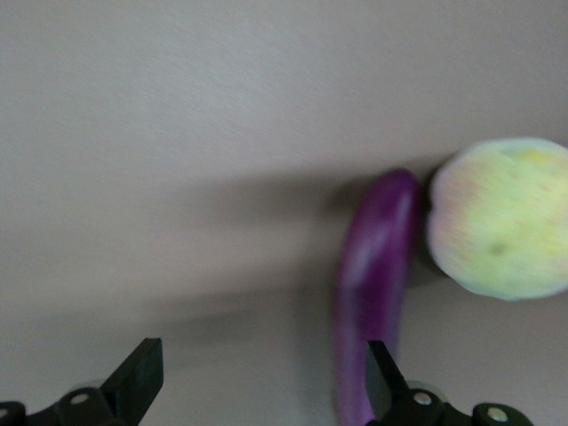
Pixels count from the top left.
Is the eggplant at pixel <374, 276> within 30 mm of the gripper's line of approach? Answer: No.
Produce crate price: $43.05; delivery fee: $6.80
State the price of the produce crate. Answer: $43.05
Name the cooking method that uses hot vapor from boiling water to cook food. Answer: Steaming
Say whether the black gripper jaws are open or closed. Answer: Open
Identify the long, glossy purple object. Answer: It is an eggplant.
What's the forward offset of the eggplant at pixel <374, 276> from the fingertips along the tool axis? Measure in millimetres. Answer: 22
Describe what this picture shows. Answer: A purple eggplant and a pale yellow and pink peach lie side by side on a plain light surface, with two black gripper jaws at the bottom edge.
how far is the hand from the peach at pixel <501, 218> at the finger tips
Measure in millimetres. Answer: 123
